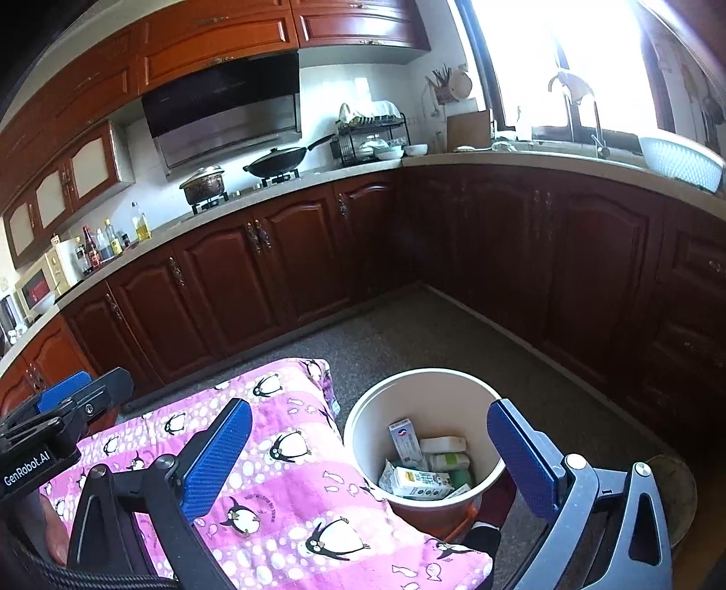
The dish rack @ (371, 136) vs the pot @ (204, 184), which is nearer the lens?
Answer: pot
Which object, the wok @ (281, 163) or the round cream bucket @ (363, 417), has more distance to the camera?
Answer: wok
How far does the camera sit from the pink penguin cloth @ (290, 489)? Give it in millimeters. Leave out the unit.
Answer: 270
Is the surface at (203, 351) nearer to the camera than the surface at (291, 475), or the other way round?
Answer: surface at (291, 475)
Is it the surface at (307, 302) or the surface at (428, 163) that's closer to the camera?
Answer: surface at (428, 163)
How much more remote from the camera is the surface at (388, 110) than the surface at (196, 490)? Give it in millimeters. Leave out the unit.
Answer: 1377
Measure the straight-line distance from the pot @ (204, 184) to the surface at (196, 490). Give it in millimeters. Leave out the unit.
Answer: 1468
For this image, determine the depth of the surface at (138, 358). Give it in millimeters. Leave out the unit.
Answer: 1107
